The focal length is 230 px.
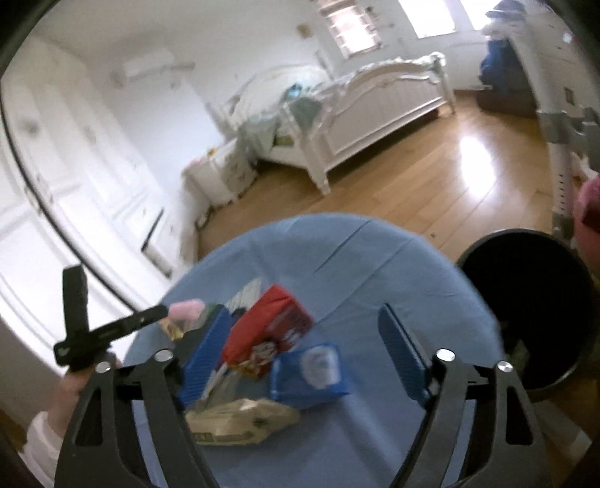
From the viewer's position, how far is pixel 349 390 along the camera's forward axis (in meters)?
0.161

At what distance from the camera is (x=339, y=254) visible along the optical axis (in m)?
0.270

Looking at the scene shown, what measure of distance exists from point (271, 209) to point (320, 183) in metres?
0.522

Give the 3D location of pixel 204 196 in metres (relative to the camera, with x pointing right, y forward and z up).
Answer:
(-1.139, 2.542, 0.641)

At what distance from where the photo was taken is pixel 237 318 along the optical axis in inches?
10.93

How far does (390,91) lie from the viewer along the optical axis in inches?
55.87

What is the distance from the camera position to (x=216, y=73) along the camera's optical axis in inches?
92.75

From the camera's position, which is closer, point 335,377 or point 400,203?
point 335,377

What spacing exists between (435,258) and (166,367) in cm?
22.9

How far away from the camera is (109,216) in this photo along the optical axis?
0.830m

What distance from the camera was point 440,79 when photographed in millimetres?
1505

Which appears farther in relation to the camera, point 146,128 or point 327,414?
point 146,128

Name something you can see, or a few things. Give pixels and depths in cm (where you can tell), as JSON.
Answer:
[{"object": "blue pack", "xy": [309, 370], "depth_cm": 16.7}, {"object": "beige pack", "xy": [240, 419]}, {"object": "red carton", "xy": [268, 330]}, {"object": "bin", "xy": [525, 300]}, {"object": "table", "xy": [338, 255], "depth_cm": 27.0}]

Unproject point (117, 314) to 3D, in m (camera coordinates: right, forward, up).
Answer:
(-0.636, 0.599, -0.220)

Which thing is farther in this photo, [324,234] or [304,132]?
[304,132]

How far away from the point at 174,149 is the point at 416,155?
2476mm

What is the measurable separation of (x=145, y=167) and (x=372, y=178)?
200.9 cm

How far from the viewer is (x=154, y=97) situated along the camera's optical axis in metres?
1.892
